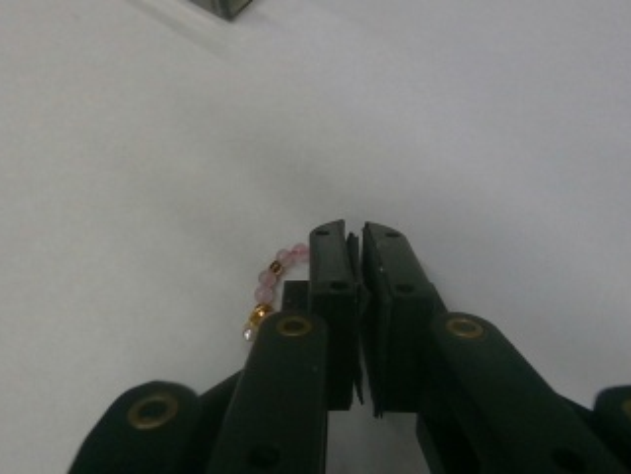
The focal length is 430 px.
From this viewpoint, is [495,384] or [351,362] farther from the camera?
[351,362]

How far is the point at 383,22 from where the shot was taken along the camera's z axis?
15.7 cm

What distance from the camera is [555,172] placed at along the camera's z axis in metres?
0.131

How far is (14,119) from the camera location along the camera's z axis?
135mm

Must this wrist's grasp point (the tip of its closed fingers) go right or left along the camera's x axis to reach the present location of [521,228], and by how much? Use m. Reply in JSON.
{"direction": "right", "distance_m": 0.051}

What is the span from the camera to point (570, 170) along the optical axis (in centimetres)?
13.2

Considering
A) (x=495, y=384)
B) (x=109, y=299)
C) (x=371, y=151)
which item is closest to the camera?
(x=495, y=384)

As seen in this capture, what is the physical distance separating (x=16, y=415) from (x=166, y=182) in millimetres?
69

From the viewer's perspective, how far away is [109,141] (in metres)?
0.132

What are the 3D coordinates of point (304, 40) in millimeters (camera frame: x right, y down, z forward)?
(-4, -70, 152)

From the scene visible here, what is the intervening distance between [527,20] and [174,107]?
13.1cm

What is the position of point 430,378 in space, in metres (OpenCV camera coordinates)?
(0.019, 0.023, 0.070)

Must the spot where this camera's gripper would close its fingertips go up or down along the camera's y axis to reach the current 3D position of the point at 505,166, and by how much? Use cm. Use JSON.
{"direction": "up", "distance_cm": 2.8}

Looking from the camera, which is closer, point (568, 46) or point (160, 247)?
point (160, 247)

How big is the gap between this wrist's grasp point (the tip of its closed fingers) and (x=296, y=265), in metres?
0.013

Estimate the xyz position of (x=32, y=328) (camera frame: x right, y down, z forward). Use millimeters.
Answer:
(-72, 23, 108)

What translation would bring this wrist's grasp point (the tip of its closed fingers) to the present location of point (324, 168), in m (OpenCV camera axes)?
(-0.005, -0.027, 0.017)

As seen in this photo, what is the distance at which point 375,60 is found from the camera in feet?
0.487

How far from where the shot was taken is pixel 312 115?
0.138 m

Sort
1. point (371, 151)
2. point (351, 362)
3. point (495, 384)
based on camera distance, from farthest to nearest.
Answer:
point (371, 151) → point (351, 362) → point (495, 384)

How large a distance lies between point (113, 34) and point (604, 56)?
0.175 meters

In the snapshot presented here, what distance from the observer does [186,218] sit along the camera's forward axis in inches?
4.79

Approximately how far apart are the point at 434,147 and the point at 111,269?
101 millimetres

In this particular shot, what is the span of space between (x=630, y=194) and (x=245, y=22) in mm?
139

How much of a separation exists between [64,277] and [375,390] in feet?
0.287

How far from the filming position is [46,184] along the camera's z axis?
0.410 ft

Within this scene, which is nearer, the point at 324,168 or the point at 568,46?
the point at 324,168
